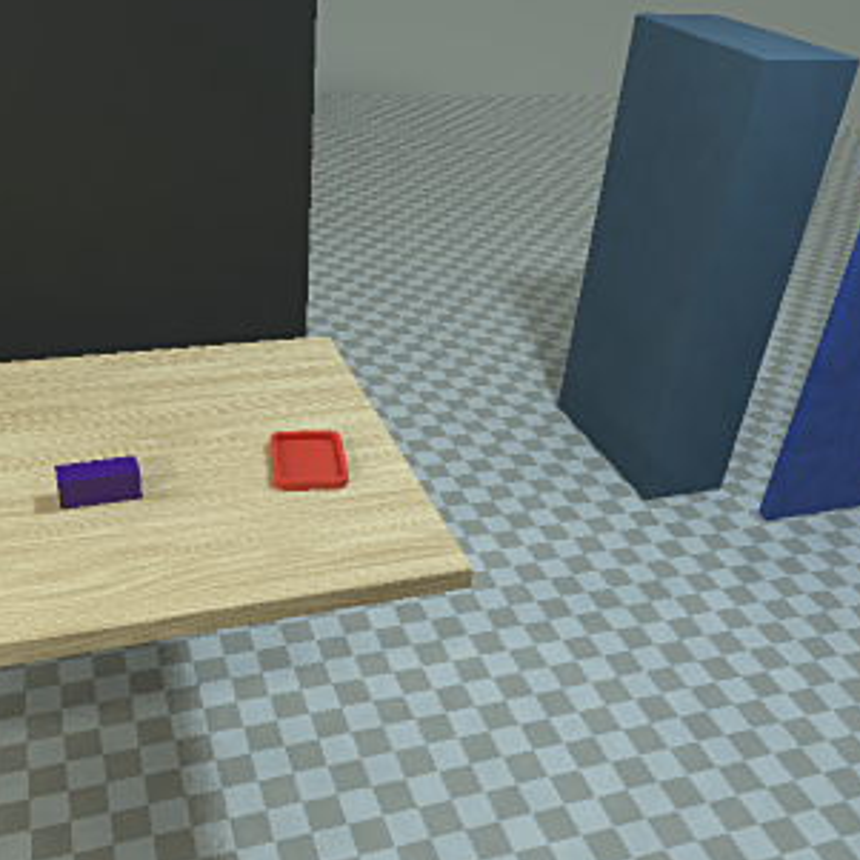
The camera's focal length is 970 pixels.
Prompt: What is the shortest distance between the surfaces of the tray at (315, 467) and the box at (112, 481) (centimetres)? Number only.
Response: 14.9

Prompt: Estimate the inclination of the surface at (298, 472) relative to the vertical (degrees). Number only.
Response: 86

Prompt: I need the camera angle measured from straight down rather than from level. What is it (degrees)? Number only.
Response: 59

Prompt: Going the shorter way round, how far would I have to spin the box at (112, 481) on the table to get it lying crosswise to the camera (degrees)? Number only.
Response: 23

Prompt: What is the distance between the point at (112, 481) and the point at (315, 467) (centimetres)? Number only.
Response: 23.8

